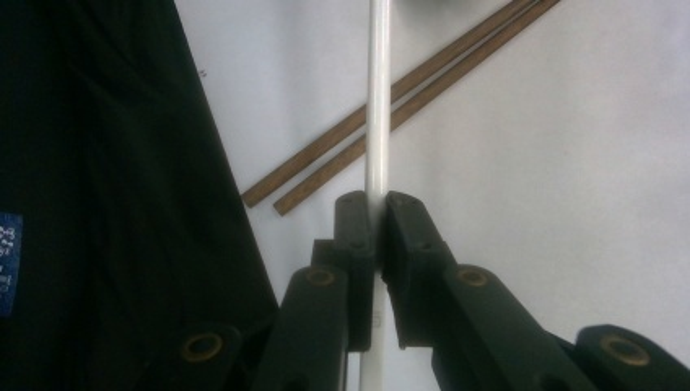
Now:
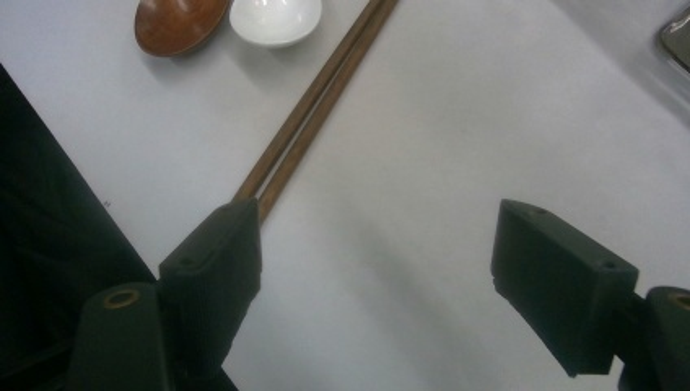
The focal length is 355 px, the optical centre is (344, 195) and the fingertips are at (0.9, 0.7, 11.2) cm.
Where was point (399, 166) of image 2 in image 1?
[492, 161]
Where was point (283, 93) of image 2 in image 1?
[422, 37]
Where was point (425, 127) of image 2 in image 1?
[530, 135]
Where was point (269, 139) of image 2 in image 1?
[390, 78]
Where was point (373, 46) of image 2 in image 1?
[511, 42]
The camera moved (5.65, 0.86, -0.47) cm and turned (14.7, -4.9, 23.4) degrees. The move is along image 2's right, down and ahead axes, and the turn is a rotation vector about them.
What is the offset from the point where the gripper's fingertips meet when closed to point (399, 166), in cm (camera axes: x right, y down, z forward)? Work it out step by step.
In image 1: (492, 161)
Lens distortion: small
Without the rotation = (492, 161) rotated by (-14.7, 4.9, -23.4) degrees = (518, 186)
Parallax in x = 518 - 399 = 119 px
Pixels from centre = 518 - 344 = 174 px
Depth = (focal length × move right - pixels from centre × move ahead) / parallax = (355 × 5.65 - 174 × (-0.47)) / 119 = (2005.75 - (-81.78)) / 119 = 2087.53 / 119 = 17.5 cm
Right of the camera = (x - centre x) × depth / focal length = (399 - 344) × 17.5 / 355 = 2.7 cm
Down from the camera = (y - centre y) × depth / focal length = (166 - 195) × 17.5 / 355 = -1.4 cm
From the fingertips = (right, down, depth) - fingertips = (2.7, -1.4, 17.5) - (0.9, 0.7, 11.2) = (1.8, -2.1, 6.3) cm
Between the fingers? no
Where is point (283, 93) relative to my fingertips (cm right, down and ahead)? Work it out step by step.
In image 1: (422, 37)
Lens distortion: small
Without the rotation = (422, 37) rotated by (-14.7, 4.9, -23.4) degrees = (398, 111)
Parallax in x = 398 - 283 = 115 px
Pixels from centre = 398 - 344 = 54 px
Depth = (focal length × move right - pixels from centre × move ahead) / parallax = (355 × 5.65 - 54 × (-0.47)) / 115 = (2005.75 - (-25.38)) / 115 = 2031.13 / 115 = 17.7 cm
Right of the camera = (x - centre x) × depth / focal length = (283 - 344) × 17.7 / 355 = -3.0 cm
Down from the camera = (y - centre y) × depth / focal length = (93 - 195) × 17.7 / 355 = -5.1 cm
From the fingertips = (right, down, depth) - fingertips = (-3.0, -5.1, 17.7) - (0.9, 0.7, 11.2) = (-3.9, -5.8, 6.5) cm
Between the fingers? no
